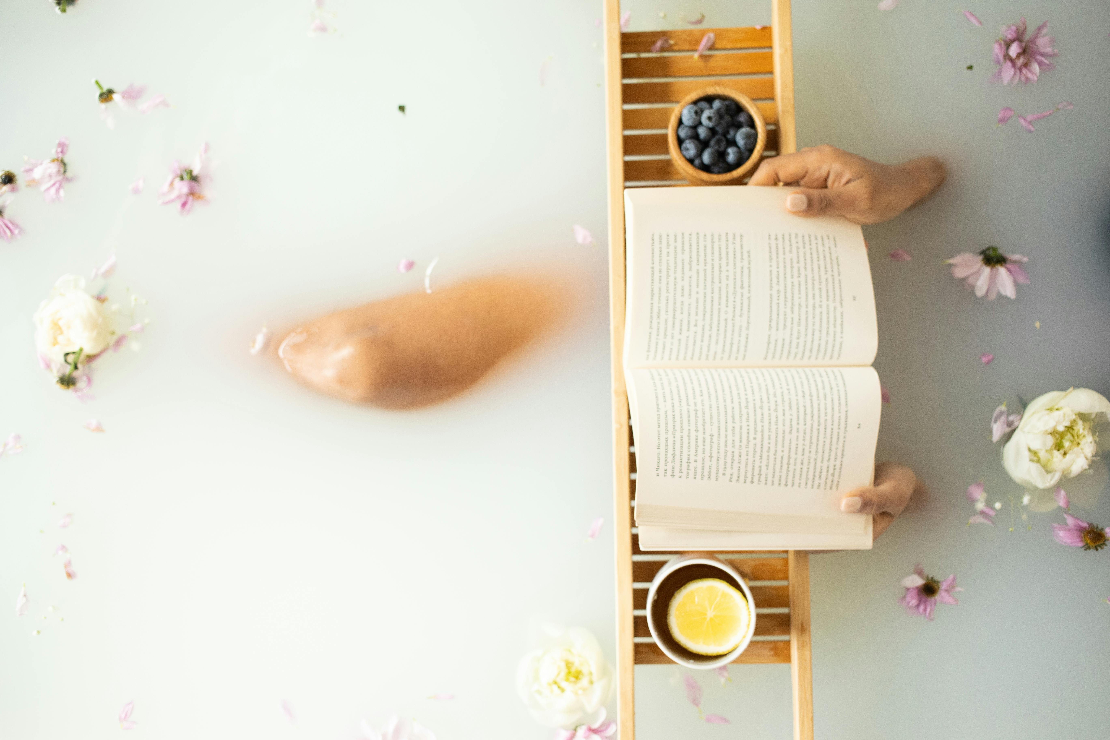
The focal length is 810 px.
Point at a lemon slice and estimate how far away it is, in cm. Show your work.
Location: (708, 617)
Opposite edges: (667, 611), (750, 622)
Apparent size = √((750 − 667)² + (622 − 611)²) = 84 px
True size ≈ 6.5 cm
Depth = focal length × true size ÷ apparent size = 810 × 6.5 ÷ 84 = 62.7 cm
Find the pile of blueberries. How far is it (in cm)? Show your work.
Location: (716, 134)
Opposite edges: (682, 120), (753, 149)
Apparent size = √((753 − 682)² + (149 − 120)²) = 77 px
True size ≈ 6.1 cm
Depth = focal length × true size ÷ apparent size = 810 × 6.1 ÷ 77 = 64.2 cm
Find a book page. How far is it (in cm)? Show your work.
Location: (743, 282)
Opposite edges: (627, 260), (874, 306)
Apparent size = √((874 − 627)² + (306 − 260)²) = 251 px
True size ≈ 19.7 cm
Depth = focal length × true size ÷ apparent size = 810 × 19.7 ÷ 251 = 63.6 cm
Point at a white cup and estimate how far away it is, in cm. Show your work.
Location: (676, 581)
Opposite edges: (688, 553), (696, 669)
Apparent size = √((696 − 688)² + (669 − 553)²) = 116 px
True size ≈ 9.2 cm
Depth = focal length × true size ÷ apparent size = 810 × 9.2 ÷ 116 = 64.2 cm
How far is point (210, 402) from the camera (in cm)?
80.5
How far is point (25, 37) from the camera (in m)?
0.825
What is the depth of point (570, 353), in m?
0.793
